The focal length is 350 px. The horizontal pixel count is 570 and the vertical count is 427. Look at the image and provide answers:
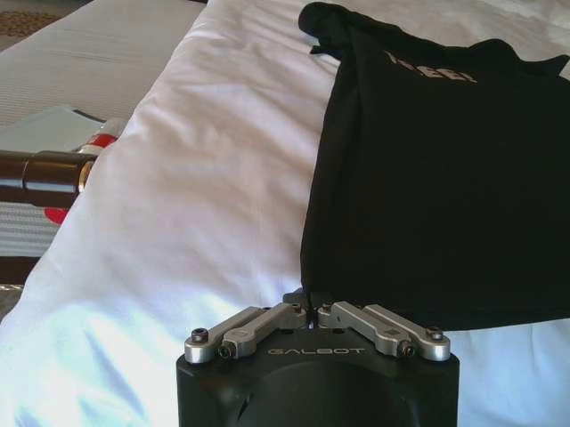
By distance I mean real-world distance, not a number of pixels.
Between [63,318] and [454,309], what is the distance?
0.833 feet

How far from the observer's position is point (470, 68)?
0.511 m

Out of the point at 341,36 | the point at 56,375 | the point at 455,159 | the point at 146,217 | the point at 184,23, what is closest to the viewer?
the point at 56,375

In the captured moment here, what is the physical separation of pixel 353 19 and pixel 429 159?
1.164 ft

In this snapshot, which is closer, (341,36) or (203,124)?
(203,124)

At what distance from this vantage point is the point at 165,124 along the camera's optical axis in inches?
13.75

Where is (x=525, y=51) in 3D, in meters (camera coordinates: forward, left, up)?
(0.833, -0.573, 0.401)

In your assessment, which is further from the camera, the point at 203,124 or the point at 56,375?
the point at 203,124

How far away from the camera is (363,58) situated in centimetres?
45.3

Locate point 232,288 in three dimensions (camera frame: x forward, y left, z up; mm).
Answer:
(225, 34, -45)

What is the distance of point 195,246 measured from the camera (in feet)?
0.796

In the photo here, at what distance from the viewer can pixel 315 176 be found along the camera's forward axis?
289 millimetres

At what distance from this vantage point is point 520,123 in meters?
0.406

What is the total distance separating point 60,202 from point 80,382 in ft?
0.636

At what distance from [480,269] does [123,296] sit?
0.832 feet

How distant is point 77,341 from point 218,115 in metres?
0.252

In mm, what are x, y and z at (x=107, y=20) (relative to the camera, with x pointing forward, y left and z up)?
(1102, 565, 626)

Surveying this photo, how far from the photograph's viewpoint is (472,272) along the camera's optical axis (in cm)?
26.3

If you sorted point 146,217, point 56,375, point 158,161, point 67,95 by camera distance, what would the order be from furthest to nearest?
point 67,95 → point 158,161 → point 146,217 → point 56,375

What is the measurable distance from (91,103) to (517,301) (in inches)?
30.32

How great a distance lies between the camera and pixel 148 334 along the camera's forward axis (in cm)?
20.8

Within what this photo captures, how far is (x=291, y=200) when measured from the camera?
0.283 m

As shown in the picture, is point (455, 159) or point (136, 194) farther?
point (455, 159)
